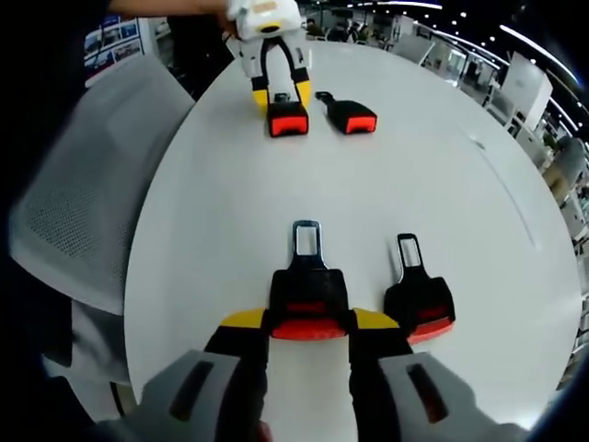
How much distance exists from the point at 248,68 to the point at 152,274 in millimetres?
274

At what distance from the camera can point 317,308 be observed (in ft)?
0.352

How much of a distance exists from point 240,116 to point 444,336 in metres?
0.380

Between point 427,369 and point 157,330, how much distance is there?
185 mm

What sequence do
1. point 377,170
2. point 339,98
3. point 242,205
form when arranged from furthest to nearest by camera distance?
1. point 339,98
2. point 377,170
3. point 242,205

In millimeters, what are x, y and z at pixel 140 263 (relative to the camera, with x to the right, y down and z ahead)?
(-162, 39, 144)

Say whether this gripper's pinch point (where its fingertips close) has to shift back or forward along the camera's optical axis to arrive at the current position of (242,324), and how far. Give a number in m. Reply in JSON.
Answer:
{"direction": "back", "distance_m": 0.042}

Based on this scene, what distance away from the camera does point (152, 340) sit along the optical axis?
0.108 meters

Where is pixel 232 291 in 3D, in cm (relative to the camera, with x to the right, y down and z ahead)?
(-5.3, 5.0, 13.6)

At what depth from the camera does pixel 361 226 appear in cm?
16.4

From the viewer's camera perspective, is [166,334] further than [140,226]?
No

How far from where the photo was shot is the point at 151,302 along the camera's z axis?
0.413ft

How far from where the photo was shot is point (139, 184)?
0.203 metres

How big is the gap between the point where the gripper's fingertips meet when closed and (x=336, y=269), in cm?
3.8

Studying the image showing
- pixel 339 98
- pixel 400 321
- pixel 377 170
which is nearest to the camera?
pixel 400 321

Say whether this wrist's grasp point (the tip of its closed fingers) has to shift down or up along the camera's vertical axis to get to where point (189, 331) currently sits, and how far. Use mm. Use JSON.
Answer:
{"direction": "down", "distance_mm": 21}

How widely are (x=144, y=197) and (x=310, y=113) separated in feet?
0.915

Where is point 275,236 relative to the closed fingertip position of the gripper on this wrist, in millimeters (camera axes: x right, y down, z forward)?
(-25, -53, 34)

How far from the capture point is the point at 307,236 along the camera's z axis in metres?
0.160

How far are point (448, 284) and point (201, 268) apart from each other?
8.58 inches

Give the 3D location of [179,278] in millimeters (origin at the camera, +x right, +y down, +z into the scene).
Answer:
(-104, 46, 139)

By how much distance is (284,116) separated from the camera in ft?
0.675

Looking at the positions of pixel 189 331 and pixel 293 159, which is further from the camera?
pixel 293 159

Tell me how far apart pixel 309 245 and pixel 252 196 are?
0.242 ft

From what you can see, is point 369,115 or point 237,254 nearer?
point 237,254

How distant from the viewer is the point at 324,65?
0.455 meters

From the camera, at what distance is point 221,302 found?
13.1 centimetres
